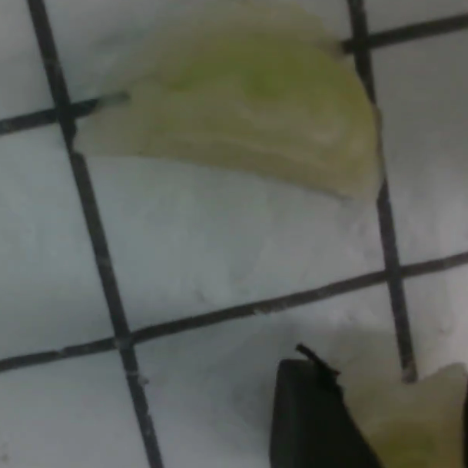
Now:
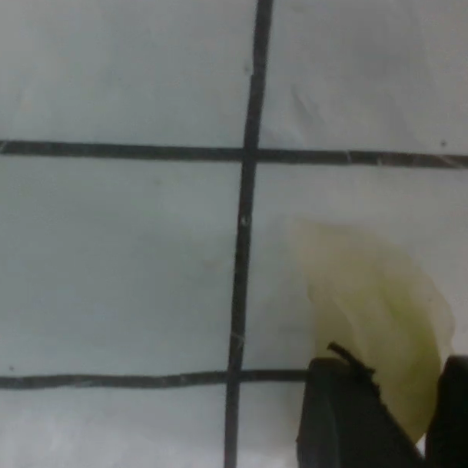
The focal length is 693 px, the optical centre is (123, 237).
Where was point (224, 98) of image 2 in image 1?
out of view
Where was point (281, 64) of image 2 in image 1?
out of view
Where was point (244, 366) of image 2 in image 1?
[69, 100]
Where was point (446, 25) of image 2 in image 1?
out of view
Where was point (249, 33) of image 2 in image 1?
out of view
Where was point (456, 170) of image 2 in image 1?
out of view
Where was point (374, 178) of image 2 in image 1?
out of view
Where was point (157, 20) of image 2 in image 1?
out of view
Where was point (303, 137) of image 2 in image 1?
out of view
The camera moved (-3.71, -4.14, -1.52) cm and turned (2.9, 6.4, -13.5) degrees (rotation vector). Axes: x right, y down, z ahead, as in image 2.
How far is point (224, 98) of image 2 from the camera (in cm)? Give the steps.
Match in image 1: out of view, so can't triangulate
Depth ≈ 11.2 cm
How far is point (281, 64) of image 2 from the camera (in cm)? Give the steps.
Match in image 1: out of view, so can't triangulate
Depth ≈ 11.2 cm
